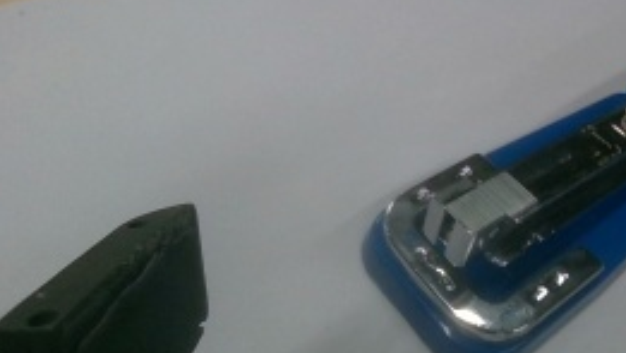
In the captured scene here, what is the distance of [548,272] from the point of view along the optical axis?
0.441 feet

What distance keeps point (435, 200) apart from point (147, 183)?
9.8 cm

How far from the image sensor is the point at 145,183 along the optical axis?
0.18 metres

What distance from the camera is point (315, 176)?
17.9 centimetres

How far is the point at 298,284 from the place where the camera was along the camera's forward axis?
0.499ft

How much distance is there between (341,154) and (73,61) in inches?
4.47

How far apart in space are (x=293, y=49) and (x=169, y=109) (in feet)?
0.19

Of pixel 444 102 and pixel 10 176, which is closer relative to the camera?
pixel 10 176

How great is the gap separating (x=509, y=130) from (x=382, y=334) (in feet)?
0.33

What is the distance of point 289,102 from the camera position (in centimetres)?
20.4

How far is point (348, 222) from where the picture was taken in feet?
0.55

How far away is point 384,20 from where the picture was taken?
24.1 centimetres

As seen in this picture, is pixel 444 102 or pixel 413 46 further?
pixel 413 46

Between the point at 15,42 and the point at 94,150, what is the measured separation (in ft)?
0.24

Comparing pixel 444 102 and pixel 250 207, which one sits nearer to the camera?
pixel 250 207

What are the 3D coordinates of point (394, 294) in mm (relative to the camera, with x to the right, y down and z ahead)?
(23, 33, 144)

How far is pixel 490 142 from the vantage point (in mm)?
190

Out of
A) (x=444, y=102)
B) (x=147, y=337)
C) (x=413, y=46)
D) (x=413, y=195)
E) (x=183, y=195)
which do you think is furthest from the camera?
(x=413, y=46)

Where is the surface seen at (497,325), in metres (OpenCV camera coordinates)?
(0.047, 0.038, 0.126)

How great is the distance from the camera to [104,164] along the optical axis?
18.3cm

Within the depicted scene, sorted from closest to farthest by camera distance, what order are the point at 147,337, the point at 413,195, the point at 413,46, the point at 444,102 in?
the point at 147,337, the point at 413,195, the point at 444,102, the point at 413,46

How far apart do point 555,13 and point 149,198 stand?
208mm

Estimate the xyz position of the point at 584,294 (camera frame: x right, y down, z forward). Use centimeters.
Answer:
(7.6, 3.3, 13.7)
